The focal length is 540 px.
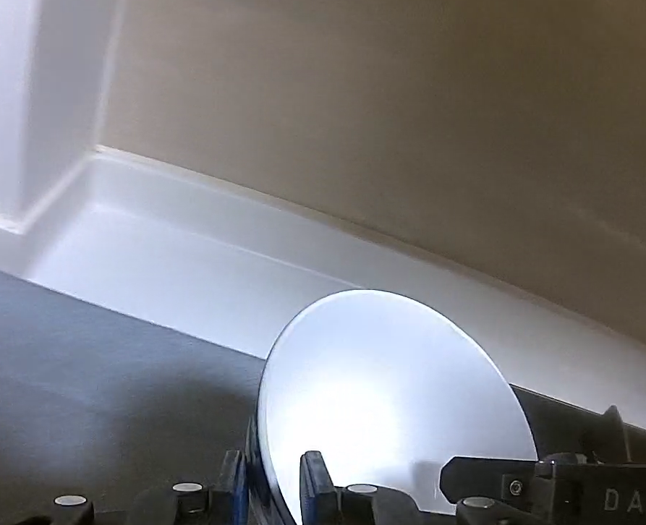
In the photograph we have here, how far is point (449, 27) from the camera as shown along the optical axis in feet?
1.378

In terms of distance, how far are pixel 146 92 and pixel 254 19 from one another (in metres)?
0.116

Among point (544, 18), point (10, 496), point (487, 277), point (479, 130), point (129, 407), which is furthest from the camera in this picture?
point (487, 277)

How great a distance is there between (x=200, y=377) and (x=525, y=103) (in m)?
0.359

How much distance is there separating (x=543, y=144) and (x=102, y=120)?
406mm

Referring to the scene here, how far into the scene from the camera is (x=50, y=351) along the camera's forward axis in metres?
0.335

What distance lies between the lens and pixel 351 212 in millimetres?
518

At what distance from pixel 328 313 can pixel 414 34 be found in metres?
0.324

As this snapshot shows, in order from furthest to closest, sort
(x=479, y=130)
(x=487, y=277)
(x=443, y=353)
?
(x=487, y=277), (x=479, y=130), (x=443, y=353)

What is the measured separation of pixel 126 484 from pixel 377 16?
39.1cm

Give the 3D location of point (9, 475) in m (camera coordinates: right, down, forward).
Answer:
(-0.177, 0.116, 0.254)

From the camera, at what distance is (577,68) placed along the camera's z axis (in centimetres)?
43.2

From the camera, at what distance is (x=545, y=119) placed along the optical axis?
0.461m

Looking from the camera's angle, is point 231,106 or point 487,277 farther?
point 487,277

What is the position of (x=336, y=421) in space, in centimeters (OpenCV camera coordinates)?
(0.5, 5.8, 19.5)

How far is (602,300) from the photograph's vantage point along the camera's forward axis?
1.859 ft

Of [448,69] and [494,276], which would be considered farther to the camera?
[494,276]

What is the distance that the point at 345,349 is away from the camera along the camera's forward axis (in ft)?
0.646

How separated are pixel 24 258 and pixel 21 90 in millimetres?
134

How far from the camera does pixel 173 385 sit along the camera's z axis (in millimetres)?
356

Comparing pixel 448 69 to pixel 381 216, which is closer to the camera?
pixel 448 69

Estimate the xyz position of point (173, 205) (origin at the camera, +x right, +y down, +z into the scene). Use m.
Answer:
(-0.138, -0.055, 0.497)

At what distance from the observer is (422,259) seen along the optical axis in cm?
53.1
